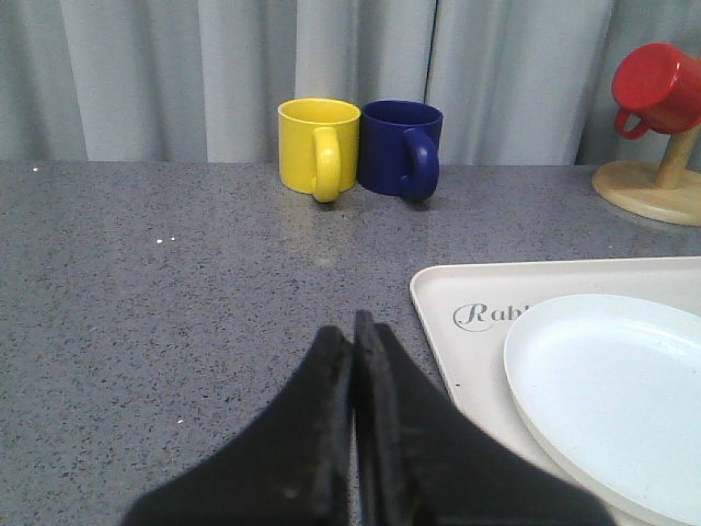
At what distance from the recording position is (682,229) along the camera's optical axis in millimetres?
546

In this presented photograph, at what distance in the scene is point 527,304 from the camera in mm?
422

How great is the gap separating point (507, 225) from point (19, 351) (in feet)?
1.40

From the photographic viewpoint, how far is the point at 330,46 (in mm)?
588

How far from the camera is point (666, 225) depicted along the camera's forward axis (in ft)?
1.81

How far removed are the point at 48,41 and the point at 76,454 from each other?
18.86 inches

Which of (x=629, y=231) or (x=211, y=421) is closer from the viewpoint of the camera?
(x=211, y=421)

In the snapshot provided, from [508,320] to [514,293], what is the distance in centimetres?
3.7

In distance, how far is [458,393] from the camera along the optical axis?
0.34m

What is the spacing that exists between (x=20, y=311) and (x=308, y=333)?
208 millimetres

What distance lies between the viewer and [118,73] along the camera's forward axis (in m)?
0.59

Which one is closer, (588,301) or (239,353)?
(239,353)

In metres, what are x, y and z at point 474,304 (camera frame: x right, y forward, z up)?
(0.096, 0.419, -0.051)

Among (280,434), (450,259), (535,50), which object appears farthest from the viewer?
(535,50)

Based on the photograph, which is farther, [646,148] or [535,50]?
[646,148]

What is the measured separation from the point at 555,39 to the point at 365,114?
0.777ft

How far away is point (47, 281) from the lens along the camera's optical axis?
0.42 meters

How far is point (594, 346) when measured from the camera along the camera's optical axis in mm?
380

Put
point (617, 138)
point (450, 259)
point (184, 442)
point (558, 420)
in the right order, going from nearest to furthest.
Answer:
point (184, 442) → point (558, 420) → point (450, 259) → point (617, 138)

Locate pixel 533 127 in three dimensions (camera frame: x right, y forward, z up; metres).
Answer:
(0.224, 0.662, 0.136)

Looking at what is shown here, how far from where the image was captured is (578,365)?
36.3 centimetres

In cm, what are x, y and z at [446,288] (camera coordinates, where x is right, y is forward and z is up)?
(7.7, 43.4, -4.1)

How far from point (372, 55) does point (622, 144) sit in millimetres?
344
